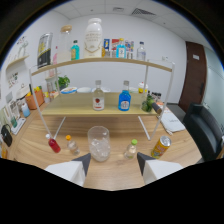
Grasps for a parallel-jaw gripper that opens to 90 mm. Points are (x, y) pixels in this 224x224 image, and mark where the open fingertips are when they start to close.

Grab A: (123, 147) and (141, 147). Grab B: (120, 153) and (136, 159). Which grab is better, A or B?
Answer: A

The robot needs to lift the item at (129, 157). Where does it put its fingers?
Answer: [[124, 145], [139, 150]]

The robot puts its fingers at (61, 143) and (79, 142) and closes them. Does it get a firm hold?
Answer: Yes

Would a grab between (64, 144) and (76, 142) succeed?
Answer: Yes

